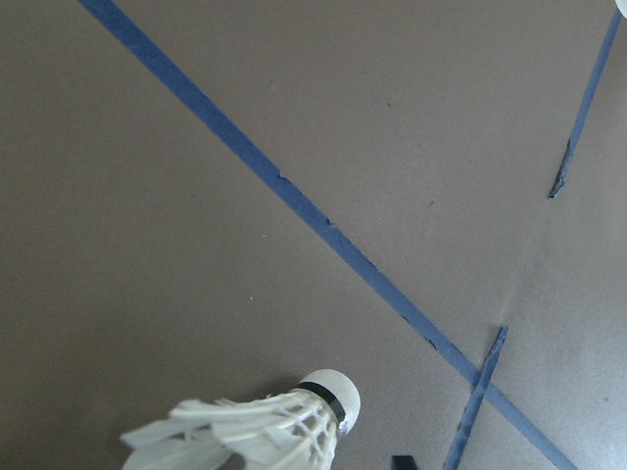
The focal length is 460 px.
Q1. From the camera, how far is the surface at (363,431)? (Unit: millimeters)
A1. 257

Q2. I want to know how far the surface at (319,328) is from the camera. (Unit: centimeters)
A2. 24.2

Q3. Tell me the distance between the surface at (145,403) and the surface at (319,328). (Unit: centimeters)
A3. 9.2

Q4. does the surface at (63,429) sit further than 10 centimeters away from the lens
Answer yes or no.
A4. yes

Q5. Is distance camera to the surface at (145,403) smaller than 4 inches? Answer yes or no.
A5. no

